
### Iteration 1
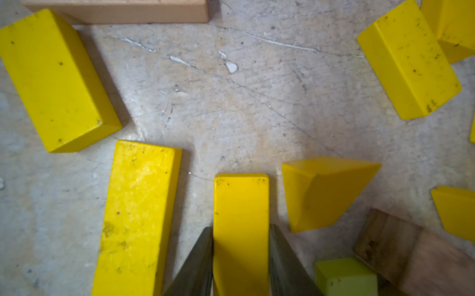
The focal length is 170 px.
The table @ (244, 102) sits 0.103 metres from the camera.

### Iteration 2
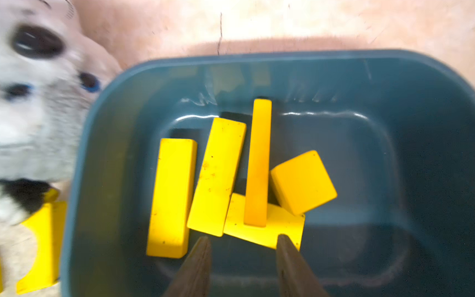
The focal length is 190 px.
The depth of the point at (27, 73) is 0.110 metres.
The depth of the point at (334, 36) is 0.192 metres.
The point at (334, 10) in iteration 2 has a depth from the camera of 0.198 metres.
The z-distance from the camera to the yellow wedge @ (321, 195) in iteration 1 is 0.073 metres.
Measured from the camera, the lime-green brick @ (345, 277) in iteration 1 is 0.090 metres away.
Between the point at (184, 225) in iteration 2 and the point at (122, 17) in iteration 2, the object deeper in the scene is the point at (122, 17) in iteration 2.
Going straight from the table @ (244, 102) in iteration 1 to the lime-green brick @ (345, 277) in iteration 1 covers 0.107 metres.
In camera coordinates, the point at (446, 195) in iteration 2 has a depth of 0.119 metres.
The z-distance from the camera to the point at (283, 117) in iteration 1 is 0.105 metres.
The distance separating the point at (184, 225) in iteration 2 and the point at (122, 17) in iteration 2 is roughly 0.231 metres.
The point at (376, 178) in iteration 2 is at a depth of 0.157 metres.
